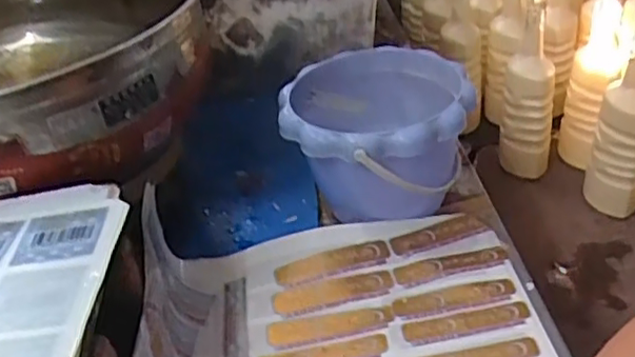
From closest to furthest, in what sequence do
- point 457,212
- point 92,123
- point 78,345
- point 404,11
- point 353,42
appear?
1. point 78,345
2. point 92,123
3. point 457,212
4. point 353,42
5. point 404,11

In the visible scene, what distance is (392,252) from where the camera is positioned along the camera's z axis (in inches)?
20.93

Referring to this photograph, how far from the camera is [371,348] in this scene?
46.7cm

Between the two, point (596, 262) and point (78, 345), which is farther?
point (596, 262)

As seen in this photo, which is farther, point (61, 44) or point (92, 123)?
point (61, 44)

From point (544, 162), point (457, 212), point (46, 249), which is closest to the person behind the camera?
point (46, 249)

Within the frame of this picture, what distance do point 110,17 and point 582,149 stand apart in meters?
0.756

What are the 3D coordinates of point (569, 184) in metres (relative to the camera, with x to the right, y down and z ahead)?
(0.402, 0.009, 1.044)

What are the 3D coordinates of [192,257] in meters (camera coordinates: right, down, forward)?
(-0.099, 0.064, 0.549)

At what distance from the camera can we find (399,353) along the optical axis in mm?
460

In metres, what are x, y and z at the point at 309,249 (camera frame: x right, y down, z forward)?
(-0.006, 0.056, 0.538)

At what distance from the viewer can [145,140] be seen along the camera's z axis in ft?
1.590

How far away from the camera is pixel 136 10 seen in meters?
0.652

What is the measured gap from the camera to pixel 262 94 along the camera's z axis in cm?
80.1

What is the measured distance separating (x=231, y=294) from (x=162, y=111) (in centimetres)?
14.6

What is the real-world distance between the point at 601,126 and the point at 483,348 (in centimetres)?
59.0

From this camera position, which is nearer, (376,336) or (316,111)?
(376,336)

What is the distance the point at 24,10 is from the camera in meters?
0.683

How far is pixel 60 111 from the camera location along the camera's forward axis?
0.445 meters

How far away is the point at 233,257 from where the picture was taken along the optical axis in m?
0.548

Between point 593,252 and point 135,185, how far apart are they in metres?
0.653

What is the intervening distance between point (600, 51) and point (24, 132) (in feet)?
2.771

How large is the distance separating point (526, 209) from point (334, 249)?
0.592 meters
